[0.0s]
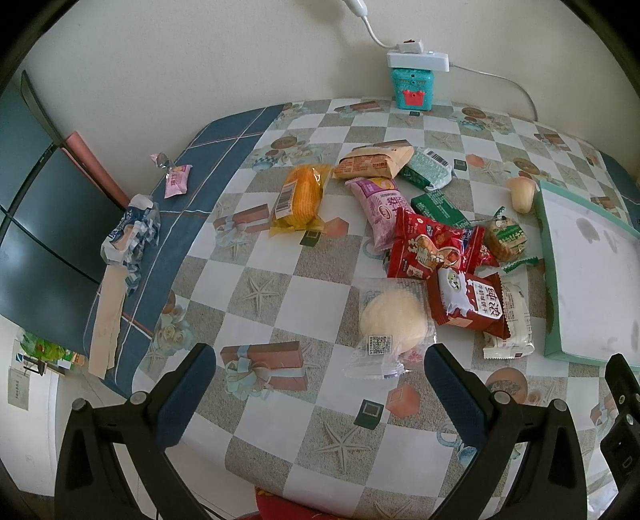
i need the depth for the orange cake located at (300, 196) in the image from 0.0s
274 mm
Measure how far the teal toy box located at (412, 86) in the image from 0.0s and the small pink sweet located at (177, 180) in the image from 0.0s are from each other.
487 mm
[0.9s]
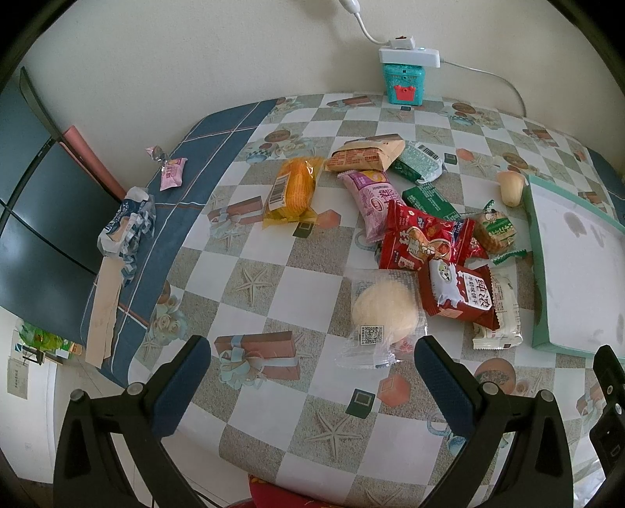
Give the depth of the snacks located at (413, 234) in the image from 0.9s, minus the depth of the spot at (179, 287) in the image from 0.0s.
-109 mm
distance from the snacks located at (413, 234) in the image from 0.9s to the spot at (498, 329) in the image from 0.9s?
121 mm
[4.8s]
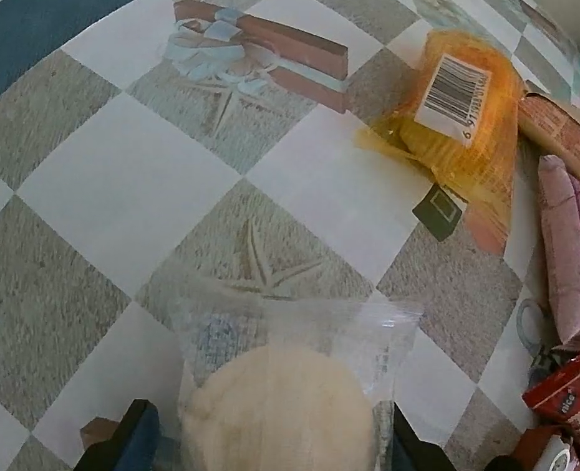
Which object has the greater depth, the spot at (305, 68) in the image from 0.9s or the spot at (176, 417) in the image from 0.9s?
the spot at (305, 68) in the image from 0.9s
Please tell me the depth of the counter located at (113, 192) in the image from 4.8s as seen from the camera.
131 mm
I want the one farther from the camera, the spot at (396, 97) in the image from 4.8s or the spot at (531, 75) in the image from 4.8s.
the spot at (531, 75) in the image from 4.8s
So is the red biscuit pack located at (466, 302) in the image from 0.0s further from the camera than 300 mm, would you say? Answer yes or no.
no
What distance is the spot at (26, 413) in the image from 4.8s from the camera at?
97 mm
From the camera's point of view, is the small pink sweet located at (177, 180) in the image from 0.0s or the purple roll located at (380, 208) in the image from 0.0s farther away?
the small pink sweet
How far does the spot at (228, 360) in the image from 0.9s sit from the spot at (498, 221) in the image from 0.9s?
338 mm
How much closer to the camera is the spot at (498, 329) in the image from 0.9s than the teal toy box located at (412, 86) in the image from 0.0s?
165 mm
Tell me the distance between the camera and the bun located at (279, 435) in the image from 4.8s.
84 mm
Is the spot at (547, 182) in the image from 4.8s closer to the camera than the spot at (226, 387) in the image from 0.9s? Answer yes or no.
yes
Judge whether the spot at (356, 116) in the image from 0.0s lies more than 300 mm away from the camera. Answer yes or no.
yes
